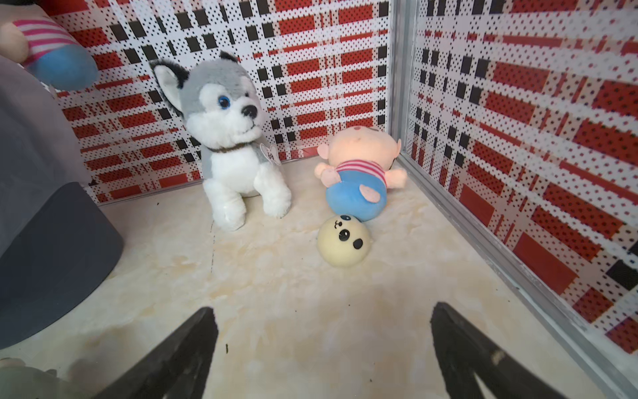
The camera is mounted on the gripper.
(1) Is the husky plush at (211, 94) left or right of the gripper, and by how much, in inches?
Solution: 5.6 in to the left.
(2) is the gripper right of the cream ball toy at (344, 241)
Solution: No.
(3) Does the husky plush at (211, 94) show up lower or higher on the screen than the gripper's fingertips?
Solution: Higher.
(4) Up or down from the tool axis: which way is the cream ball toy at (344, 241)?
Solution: Down.
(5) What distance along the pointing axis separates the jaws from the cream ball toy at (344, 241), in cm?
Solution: 16.1 cm.
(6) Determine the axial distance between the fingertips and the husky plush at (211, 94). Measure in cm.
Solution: 24.1 cm.
